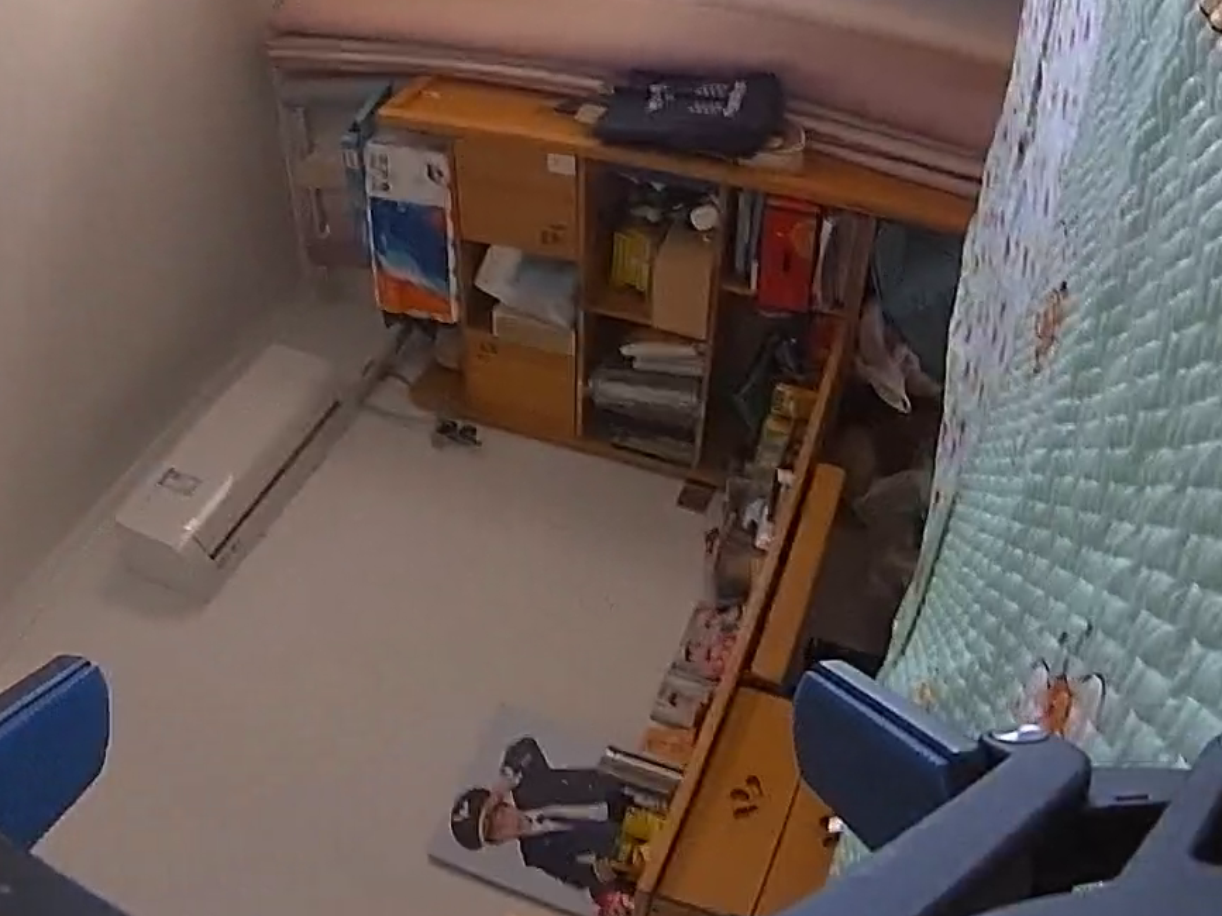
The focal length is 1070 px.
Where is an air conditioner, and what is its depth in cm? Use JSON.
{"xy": [207, 500], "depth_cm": 289.1}
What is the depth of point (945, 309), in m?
2.28
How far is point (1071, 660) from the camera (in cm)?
39.6
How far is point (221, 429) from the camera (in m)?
3.10
